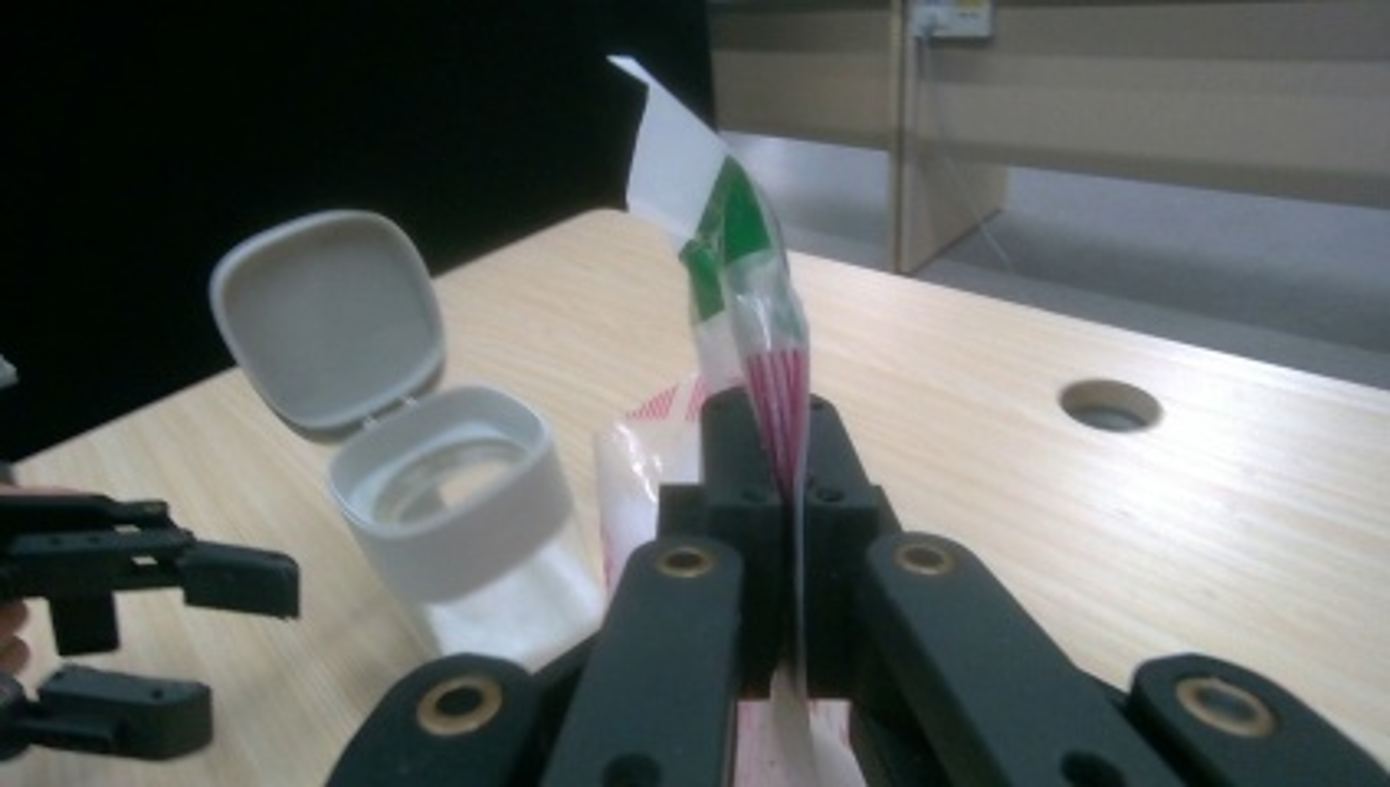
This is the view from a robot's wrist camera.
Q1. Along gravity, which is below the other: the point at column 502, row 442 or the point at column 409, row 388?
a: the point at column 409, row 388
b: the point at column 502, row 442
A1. b: the point at column 502, row 442

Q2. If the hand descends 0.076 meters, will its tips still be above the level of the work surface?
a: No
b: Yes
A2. b: Yes

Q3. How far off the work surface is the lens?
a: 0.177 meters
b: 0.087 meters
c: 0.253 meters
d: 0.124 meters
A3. c: 0.253 meters

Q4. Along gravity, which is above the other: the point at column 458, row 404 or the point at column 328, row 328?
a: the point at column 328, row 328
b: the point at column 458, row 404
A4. a: the point at column 328, row 328

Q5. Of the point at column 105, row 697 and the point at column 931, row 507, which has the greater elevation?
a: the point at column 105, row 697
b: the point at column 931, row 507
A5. a: the point at column 105, row 697

